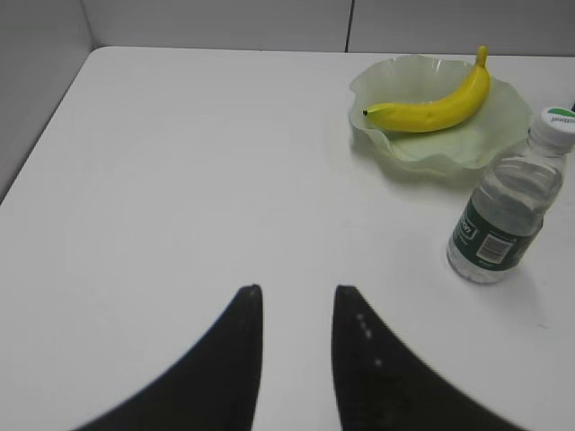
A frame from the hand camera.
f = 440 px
**When you look at this picture and think about how far things are from the camera, which would you say is nearer, the spot at (315, 253) or the spot at (86, 73)?
Options: the spot at (86, 73) | the spot at (315, 253)**
the spot at (315, 253)

**Quick one: depth of the spot at (170, 299)?
Options: 0.39 m | 0.13 m | 0.23 m | 0.08 m**
0.39 m

**Which one is deeper in the image, the spot at (12, 142) or the spot at (488, 210)?
Options: the spot at (488, 210) | the spot at (12, 142)**
the spot at (12, 142)

**Let me know the depth of the spot at (104, 308).
Options: 2.69 m | 0.73 m | 0.38 m | 1.40 m**
0.38 m

**Now find how far the spot at (315, 253) is from the spot at (170, 299).
Options: 0.64 m | 0.23 m | 0.14 m | 0.39 m**
0.14 m

**Where along the depth axis is the spot at (219, 231), counting from the camera?
Options: 0.26 m | 1.33 m | 0.77 m | 0.44 m**
0.44 m

